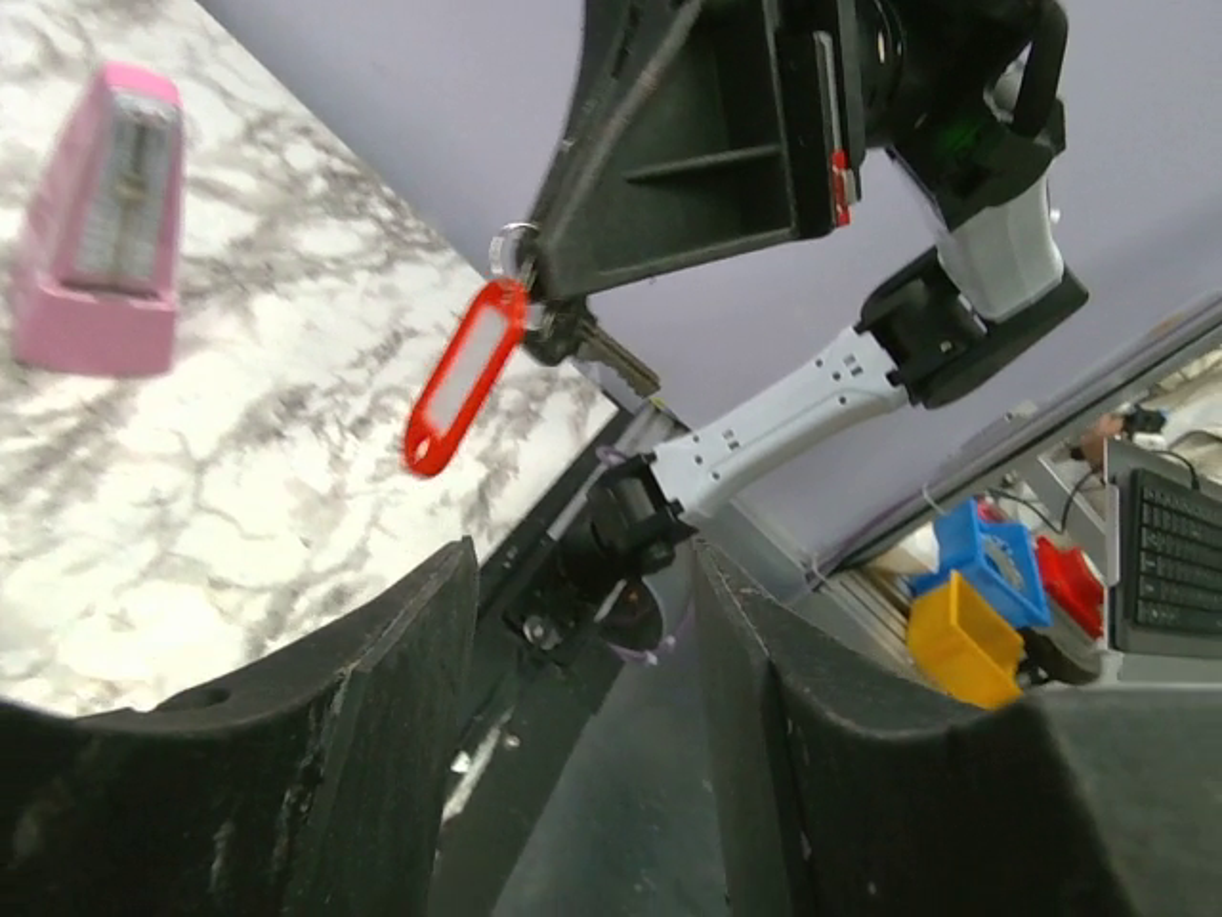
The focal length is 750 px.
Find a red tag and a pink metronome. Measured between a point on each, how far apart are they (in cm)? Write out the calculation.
Red tag: at (489, 333), depth ~ 16.0 cm
Pink metronome: at (96, 266), depth ~ 47.7 cm
Offset across the image ~ 32.4 cm
Depth offset = 47.7 - 16.0 = 31.7 cm
Straight-line distance = sqrt(offset across the image**2 + depth offset**2) = sqrt(32.4**2 + 31.7**2) = 45.3 cm
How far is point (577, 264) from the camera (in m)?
0.165
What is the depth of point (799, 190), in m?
0.200
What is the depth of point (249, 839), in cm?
5.9
